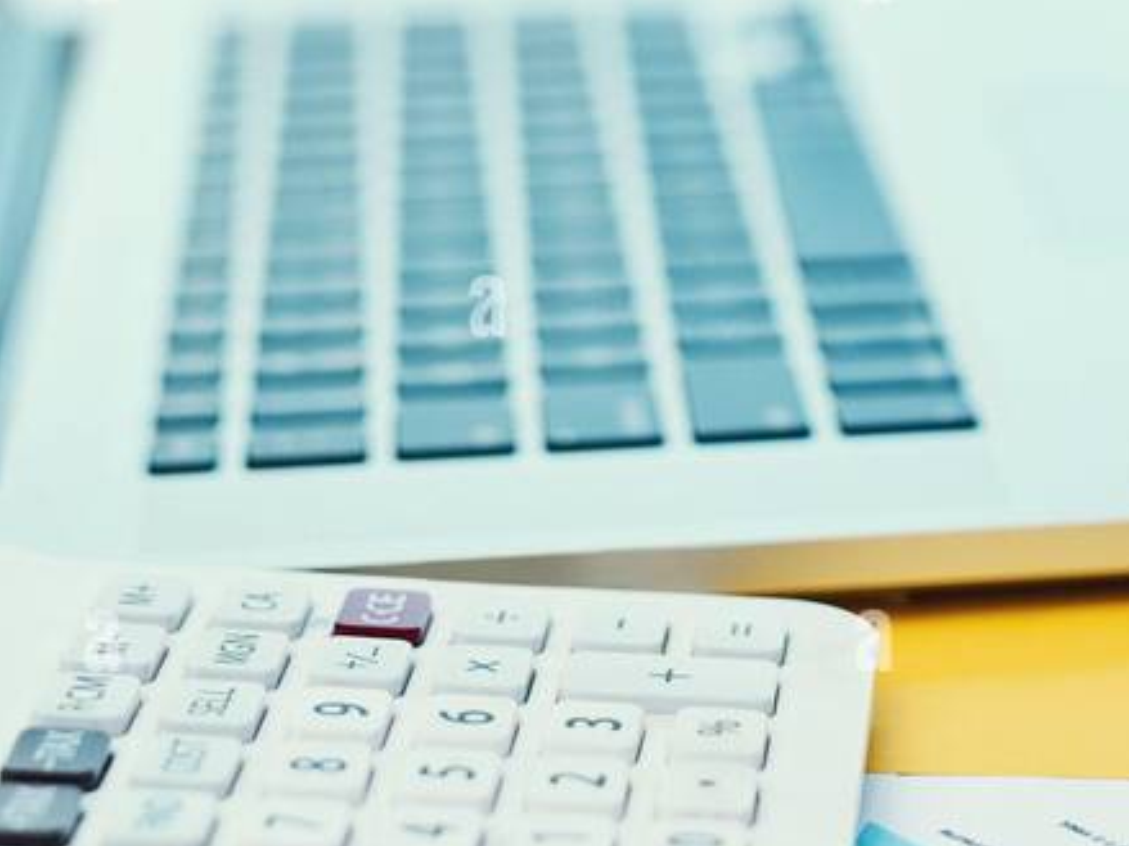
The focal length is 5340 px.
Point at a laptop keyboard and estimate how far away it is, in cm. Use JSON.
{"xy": [541, 248], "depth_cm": 75.8}
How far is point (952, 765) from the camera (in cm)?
61.0
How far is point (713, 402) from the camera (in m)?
0.69
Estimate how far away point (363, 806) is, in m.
0.56
